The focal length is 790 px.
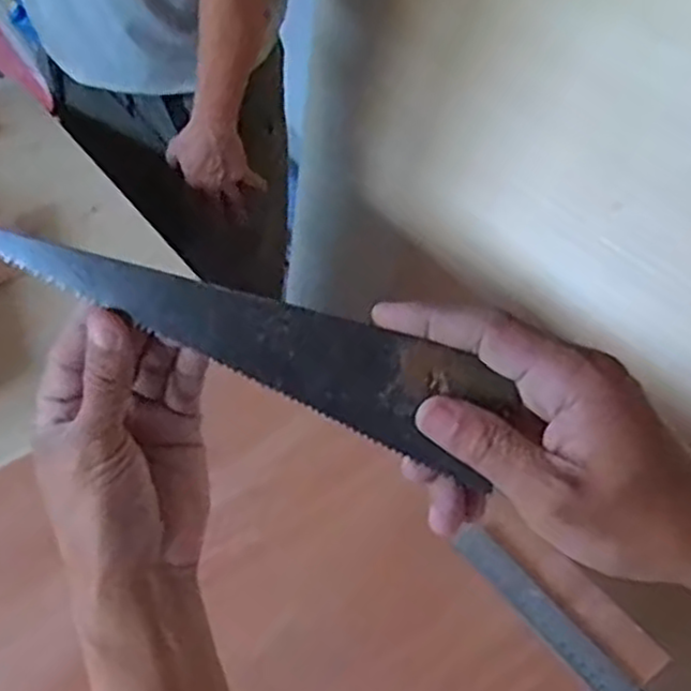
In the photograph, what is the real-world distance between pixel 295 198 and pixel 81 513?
1260 millimetres

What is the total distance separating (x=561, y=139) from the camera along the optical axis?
1.103 m

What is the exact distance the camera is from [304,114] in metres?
1.443

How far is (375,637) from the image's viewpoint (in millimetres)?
636

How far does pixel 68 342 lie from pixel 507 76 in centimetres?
92.6

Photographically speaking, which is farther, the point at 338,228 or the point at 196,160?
the point at 338,228

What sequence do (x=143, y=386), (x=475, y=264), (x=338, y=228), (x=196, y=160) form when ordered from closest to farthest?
1. (x=143, y=386)
2. (x=196, y=160)
3. (x=475, y=264)
4. (x=338, y=228)

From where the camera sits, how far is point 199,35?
3.227 ft

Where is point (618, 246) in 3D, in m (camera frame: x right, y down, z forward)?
(0.362, -0.130, 1.094)

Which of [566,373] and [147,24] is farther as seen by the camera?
[147,24]

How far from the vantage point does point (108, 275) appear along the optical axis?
31.8cm

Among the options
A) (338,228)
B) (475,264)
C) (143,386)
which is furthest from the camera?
(338,228)

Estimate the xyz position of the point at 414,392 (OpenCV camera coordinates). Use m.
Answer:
(0.027, 0.019, 0.314)

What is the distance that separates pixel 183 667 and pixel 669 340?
0.902 meters

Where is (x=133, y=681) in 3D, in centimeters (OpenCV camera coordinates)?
(-8.7, 13.8, 31.2)

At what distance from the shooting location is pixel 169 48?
101.8cm

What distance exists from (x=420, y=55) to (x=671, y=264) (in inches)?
18.25

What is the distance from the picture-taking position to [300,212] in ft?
5.046

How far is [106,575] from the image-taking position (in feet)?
1.046

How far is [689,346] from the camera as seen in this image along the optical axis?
1.041 meters

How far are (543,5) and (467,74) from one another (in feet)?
0.474

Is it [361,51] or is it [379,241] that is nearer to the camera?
[361,51]

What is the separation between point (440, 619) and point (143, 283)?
439mm
